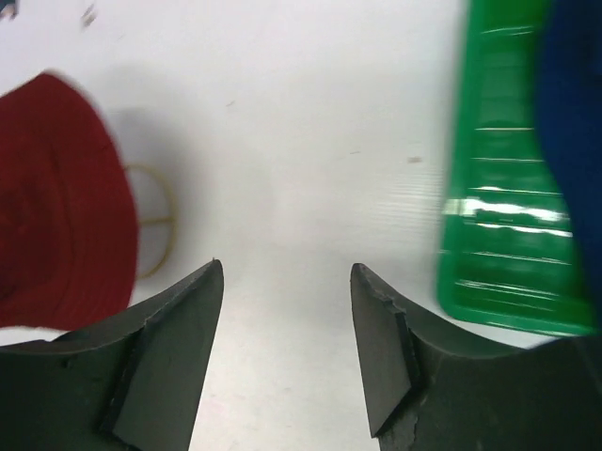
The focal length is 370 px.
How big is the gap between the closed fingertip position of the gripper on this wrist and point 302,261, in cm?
22.6

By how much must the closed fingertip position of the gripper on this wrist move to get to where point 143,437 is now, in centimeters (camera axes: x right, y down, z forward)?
(-2.8, 2.9, -7.0)

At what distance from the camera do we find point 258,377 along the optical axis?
1.306 ft

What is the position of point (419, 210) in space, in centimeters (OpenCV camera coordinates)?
(10.6, -1.8, 32.9)

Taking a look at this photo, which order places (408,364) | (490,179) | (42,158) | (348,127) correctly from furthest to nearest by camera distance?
1. (348,127)
2. (490,179)
3. (42,158)
4. (408,364)

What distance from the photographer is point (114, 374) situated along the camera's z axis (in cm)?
6.5

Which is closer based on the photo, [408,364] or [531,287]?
[408,364]

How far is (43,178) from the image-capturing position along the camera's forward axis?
270mm

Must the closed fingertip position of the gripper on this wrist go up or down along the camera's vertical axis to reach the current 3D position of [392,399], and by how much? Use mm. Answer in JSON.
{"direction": "down", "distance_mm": 23}

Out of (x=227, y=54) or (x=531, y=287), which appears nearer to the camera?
(x=531, y=287)

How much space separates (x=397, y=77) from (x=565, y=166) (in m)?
0.156

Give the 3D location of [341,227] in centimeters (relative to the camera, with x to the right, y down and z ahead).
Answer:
(3.9, -0.3, 35.8)

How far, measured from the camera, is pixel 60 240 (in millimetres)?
280

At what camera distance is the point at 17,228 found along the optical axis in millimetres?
258

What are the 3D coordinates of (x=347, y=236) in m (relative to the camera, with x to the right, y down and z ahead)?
(0.045, 0.005, 0.356)

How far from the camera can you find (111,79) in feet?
1.549

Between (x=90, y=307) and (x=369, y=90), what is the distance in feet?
1.040

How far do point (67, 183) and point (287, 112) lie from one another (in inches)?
8.26

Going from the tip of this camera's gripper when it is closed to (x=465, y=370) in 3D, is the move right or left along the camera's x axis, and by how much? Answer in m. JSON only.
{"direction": "right", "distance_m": 0.028}

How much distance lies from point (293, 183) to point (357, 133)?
3.18 inches

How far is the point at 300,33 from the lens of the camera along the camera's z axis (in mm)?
369

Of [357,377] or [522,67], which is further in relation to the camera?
[357,377]

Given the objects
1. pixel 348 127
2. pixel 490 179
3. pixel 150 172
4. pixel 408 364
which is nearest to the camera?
pixel 408 364

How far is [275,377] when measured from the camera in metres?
0.390

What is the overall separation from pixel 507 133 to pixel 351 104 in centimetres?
13.8

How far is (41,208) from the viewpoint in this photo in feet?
0.879

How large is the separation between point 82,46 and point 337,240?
1.443 ft
